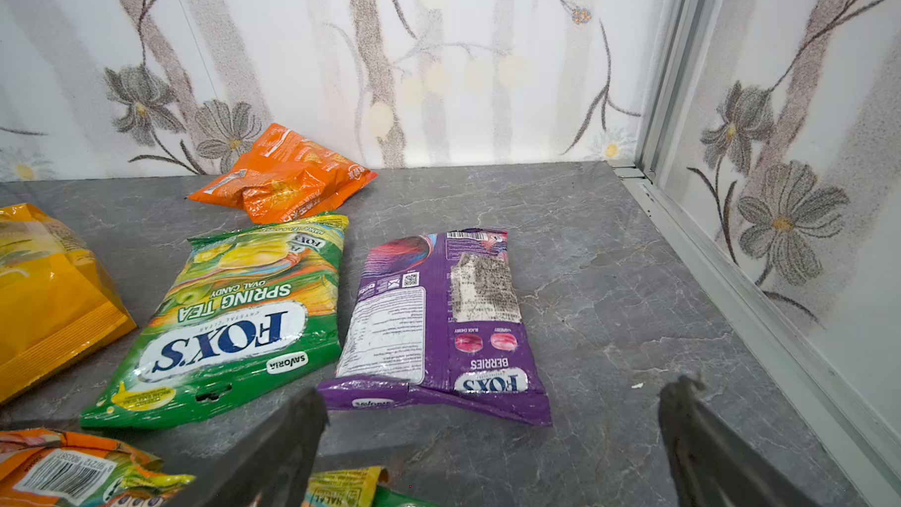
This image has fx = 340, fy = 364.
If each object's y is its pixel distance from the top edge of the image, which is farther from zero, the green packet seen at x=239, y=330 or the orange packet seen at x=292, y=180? the green packet
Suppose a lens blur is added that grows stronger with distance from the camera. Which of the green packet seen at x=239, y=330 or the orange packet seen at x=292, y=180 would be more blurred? the orange packet
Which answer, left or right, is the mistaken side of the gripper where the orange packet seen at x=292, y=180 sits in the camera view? right
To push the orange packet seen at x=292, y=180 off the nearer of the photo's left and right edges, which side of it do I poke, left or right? right
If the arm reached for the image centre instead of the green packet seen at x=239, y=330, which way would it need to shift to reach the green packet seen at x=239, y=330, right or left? left
